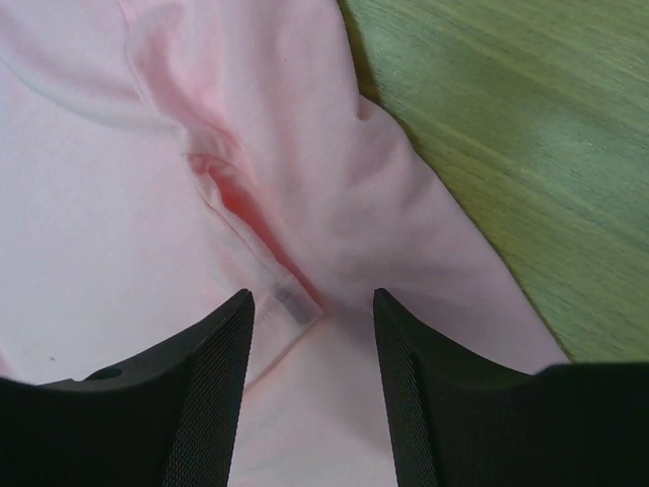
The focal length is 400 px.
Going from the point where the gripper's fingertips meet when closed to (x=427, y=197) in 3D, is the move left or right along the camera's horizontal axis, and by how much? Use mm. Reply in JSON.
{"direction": "right", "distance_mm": 39}

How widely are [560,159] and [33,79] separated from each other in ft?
0.750

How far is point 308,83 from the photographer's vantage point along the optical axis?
0.449 feet

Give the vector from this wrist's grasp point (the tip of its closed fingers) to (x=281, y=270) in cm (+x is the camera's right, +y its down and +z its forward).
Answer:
(-1.3, -0.9, 1.6)

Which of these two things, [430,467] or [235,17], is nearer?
[430,467]

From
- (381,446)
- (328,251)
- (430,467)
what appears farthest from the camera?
(381,446)

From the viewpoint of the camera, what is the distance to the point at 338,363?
172mm

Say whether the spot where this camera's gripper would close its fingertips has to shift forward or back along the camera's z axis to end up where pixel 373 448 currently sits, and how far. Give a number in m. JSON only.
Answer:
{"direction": "forward", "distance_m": 0.028}

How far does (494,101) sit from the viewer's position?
0.413ft

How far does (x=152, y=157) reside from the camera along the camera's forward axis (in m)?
0.177

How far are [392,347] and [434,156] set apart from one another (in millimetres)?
69

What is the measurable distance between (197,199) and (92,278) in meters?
0.090

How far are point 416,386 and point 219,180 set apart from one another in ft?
0.393

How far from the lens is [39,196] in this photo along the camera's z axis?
0.211 m

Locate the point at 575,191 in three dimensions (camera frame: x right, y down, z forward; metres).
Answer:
(0.078, -0.017, 0.125)

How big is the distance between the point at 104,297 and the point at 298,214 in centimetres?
13.1

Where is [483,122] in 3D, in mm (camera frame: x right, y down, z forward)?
(50, -40, 129)

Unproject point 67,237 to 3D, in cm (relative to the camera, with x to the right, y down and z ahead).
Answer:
(-13.8, -0.5, 21.2)

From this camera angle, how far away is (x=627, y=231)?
0.123 metres

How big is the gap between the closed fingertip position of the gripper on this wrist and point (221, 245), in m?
0.053

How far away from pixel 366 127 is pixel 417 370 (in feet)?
0.269

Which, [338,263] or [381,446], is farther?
[381,446]

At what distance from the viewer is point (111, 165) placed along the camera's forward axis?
187 mm

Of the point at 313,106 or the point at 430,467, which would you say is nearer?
the point at 430,467

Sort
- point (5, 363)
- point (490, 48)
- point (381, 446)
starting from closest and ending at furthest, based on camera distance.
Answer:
point (490, 48) < point (381, 446) < point (5, 363)

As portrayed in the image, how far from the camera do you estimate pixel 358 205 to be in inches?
5.51

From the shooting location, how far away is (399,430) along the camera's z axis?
9.6 cm
